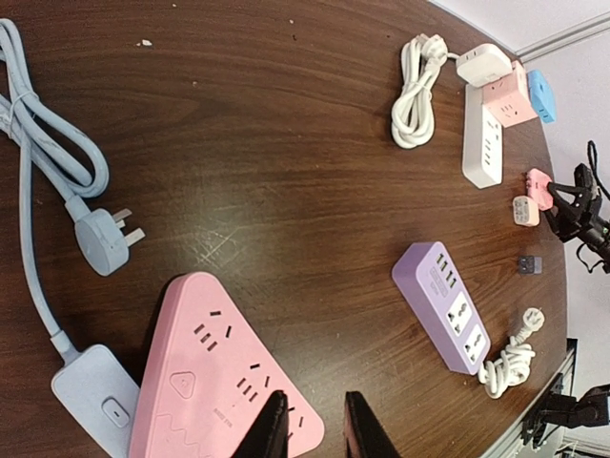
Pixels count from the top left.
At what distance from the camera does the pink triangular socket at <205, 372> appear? 16.2 cm
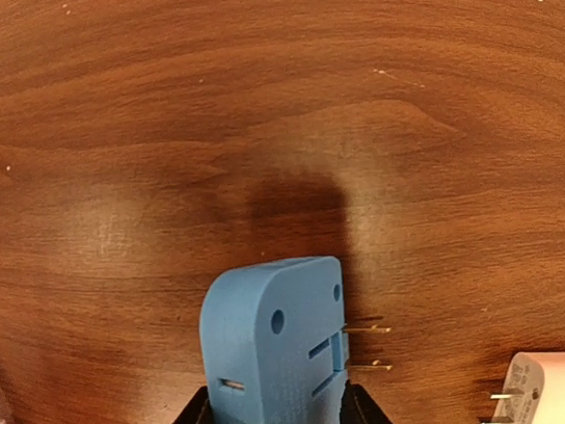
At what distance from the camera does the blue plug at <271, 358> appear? 7.8 cm
